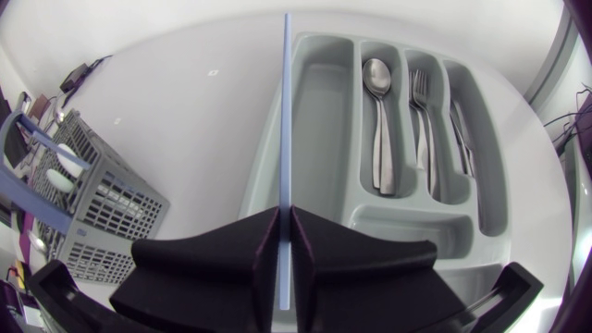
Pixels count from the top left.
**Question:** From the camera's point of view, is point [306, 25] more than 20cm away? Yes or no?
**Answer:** yes

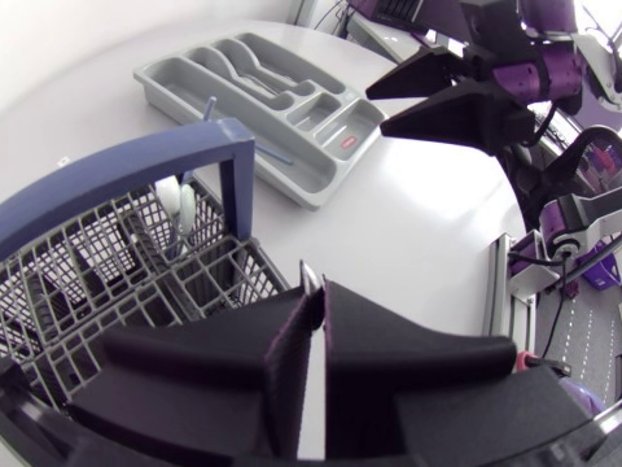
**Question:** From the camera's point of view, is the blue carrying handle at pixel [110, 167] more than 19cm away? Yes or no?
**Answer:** no

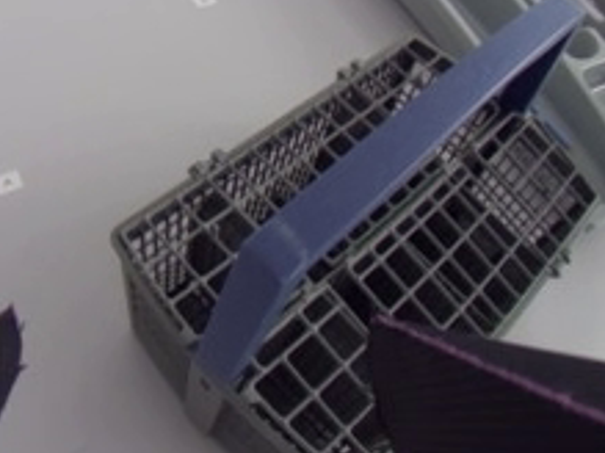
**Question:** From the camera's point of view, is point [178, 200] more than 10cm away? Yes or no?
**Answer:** yes

